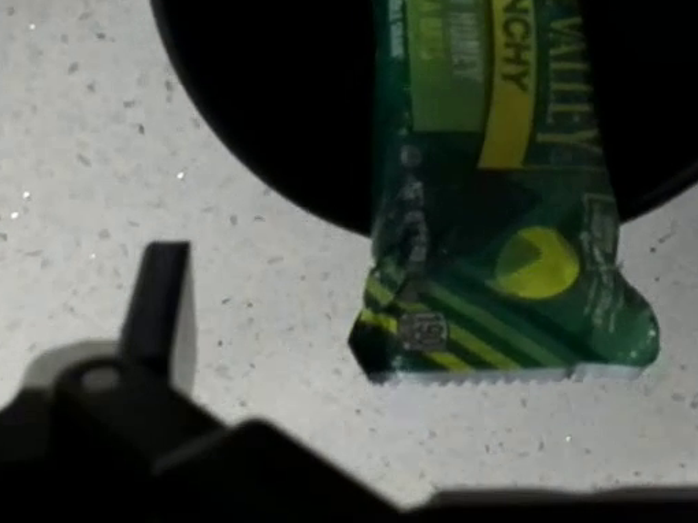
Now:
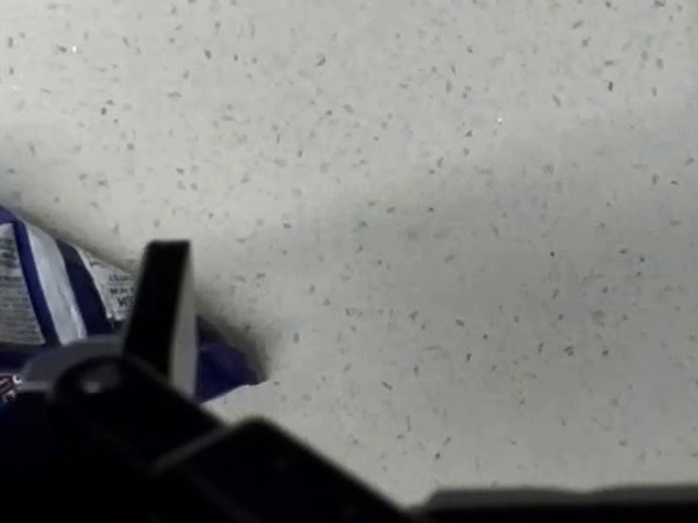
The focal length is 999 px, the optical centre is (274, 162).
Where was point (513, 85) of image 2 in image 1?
[26, 154]
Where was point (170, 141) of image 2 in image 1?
out of view
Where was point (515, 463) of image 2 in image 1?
hidden
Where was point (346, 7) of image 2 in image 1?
out of view
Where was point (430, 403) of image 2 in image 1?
hidden
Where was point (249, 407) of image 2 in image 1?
out of view
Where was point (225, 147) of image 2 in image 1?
out of view
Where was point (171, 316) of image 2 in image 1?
on the gripper
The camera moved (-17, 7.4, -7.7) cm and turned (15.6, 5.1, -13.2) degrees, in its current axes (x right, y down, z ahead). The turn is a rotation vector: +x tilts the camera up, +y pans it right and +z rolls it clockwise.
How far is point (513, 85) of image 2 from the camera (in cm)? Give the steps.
In image 1: (26, 154)
Lens distortion: small
Corrected for the turn = (26, 154) rotated by (-15.6, -5.1, 13.2) degrees = (-102, 362)
Shift in x = -102 - 513 = -615 px
Pixels from centre = -102 - 274 = -376 px
Depth = (focal length · move right - pixels from centre · move ahead) / shift = (999 · (-17) - (-376) · (-7.7)) / (-615) = (-16983 - 2895.2) / (-615) = -19878.2 / (-615) = 32.3 cm
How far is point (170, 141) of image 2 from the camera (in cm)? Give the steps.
In image 1: out of view, so can't triangulate
Depth by eye ≈ 32.7 cm
